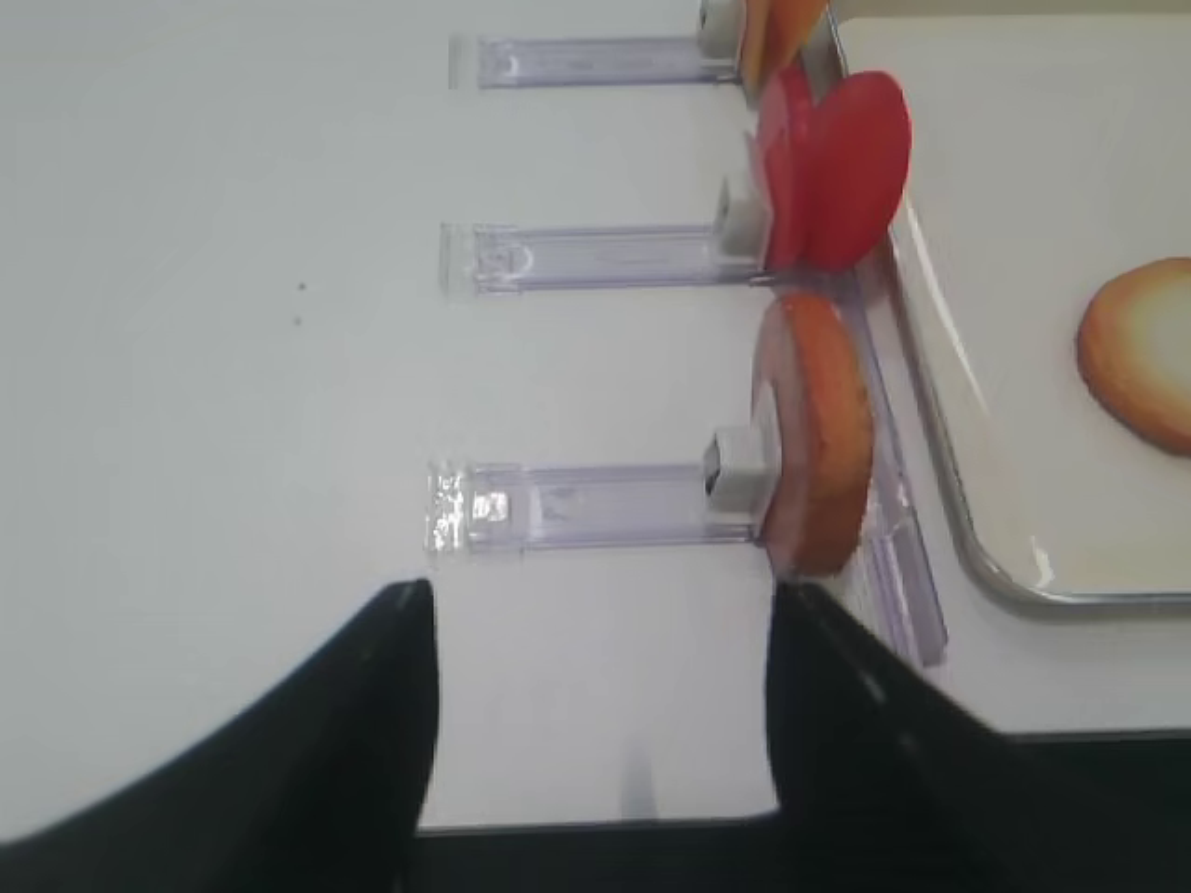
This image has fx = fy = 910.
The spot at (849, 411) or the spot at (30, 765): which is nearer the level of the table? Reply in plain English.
The spot at (30, 765) is lower.
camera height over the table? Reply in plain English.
It's 12.7 inches up.
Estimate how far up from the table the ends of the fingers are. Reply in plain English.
The drop is 8.1 inches.
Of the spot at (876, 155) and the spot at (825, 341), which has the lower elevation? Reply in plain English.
The spot at (876, 155) is lower.
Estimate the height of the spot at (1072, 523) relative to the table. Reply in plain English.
Its height is 0.0 inches.
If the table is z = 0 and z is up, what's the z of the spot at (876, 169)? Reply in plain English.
Its height is 2.7 inches.
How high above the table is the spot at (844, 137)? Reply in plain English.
Its height is 2.8 inches.
